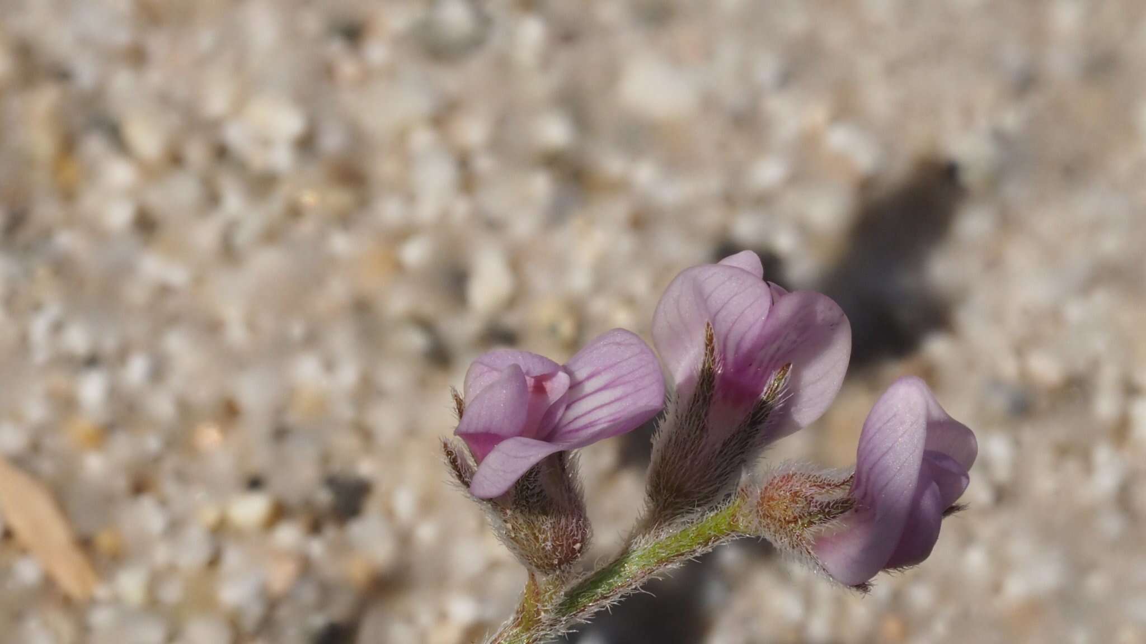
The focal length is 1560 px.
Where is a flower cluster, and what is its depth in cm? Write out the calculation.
Pixel: (712, 435)
Endpoints: (460, 426), (973, 449)
Span in the image = sqrt((973 - 460)**2 + (449 - 426)**2) = 514 px
Actual span ~ 1.6 cm
Depth = focal length * actual span / span in the image = 1560 * 1.6 / 514 = 4.9 cm
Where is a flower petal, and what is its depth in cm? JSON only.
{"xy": [880, 484], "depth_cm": 4.7}
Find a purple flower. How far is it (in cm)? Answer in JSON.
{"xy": [554, 405], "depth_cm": 4.8}
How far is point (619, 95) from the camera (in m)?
0.08
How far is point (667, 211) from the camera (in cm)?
7.4
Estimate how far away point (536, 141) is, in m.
0.07
